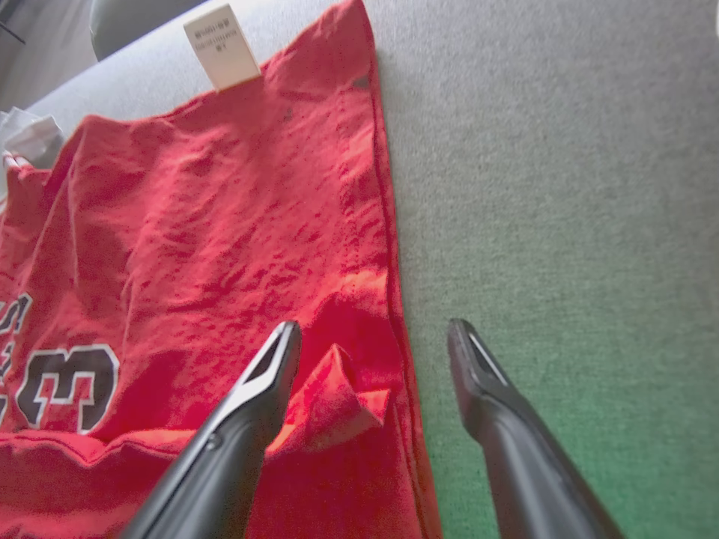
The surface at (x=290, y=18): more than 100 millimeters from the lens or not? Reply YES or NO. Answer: YES.
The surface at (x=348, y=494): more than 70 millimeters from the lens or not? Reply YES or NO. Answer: YES.
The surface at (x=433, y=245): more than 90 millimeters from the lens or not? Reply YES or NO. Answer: YES.
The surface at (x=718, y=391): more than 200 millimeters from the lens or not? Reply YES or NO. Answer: NO.
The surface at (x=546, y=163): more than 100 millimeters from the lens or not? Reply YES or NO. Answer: YES.
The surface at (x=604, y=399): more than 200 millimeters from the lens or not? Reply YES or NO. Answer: NO.
